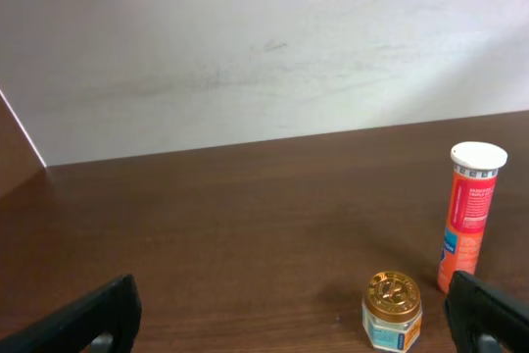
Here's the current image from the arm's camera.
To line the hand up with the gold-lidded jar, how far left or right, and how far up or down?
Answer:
6.6 centimeters right and 10.5 centimeters down to line up with the gold-lidded jar.
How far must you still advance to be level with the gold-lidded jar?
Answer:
Looks like 8.2 centimeters.
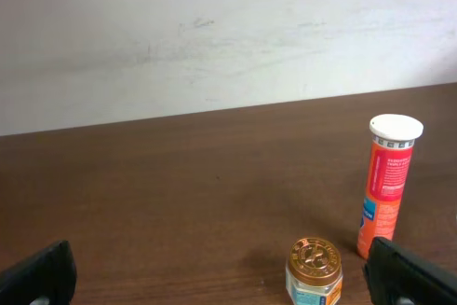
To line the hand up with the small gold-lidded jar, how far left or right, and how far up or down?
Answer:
6.5 centimeters right and 10.5 centimeters down to line up with the small gold-lidded jar.
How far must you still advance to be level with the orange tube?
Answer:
Looks like 12.5 centimeters.
